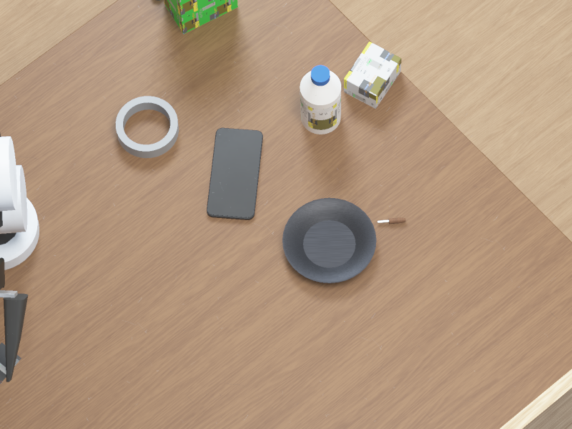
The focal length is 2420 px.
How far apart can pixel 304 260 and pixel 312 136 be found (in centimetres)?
22.2

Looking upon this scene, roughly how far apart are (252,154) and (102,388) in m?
0.45

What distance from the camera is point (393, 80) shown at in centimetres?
387.7

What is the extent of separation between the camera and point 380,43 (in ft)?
16.13

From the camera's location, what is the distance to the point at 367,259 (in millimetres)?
3730

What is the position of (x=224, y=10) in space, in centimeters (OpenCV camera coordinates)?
(-9.9, -33.2, 393.5)

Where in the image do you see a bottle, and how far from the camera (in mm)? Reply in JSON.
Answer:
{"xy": [320, 101], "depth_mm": 3754}

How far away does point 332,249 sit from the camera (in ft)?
12.31

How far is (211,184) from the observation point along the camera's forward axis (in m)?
3.80

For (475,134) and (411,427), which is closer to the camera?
(411,427)

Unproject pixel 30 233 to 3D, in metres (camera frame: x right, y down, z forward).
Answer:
(-0.395, 0.029, 3.741)

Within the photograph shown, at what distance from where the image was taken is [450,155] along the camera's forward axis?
12.551 ft

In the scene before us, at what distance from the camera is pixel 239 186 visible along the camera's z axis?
3800 millimetres

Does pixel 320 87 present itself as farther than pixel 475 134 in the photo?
No

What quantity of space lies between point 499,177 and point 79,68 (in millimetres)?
700

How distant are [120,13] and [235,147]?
31.7cm

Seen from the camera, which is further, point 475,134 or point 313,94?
point 475,134

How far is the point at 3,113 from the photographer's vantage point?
152.47 inches
